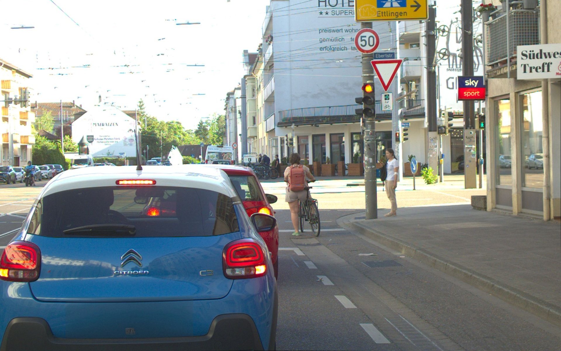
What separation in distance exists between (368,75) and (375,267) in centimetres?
6058

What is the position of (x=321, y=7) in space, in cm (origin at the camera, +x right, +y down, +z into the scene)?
(315, -1205, 7388)

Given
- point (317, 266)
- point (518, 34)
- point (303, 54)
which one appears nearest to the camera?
point (317, 266)

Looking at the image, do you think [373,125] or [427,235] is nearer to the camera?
[427,235]

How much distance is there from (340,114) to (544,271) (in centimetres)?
6235

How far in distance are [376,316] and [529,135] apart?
39.3ft

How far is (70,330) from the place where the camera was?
5.50 m

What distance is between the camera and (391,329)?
915 cm

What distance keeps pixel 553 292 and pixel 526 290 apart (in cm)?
35

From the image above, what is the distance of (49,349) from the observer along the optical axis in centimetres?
552

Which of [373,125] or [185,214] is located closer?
[185,214]

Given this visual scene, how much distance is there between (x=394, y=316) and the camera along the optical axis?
1001cm

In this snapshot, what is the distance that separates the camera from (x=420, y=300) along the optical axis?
35.8 feet

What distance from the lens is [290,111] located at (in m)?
74.0

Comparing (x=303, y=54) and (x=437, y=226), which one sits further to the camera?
(x=303, y=54)

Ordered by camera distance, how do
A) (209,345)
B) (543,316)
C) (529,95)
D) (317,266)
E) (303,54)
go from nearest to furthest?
(209,345)
(543,316)
(317,266)
(529,95)
(303,54)

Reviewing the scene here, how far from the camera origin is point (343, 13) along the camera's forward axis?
7402 centimetres

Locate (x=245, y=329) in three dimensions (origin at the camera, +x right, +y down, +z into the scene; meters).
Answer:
(-0.18, 0.87, 5.58)

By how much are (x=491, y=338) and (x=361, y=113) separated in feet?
217

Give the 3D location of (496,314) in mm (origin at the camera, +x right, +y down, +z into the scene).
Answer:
(2123, 1376, 9759)

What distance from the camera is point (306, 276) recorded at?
524 inches

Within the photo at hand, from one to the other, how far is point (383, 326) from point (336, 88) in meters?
65.3

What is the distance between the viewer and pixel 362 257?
15.8 metres
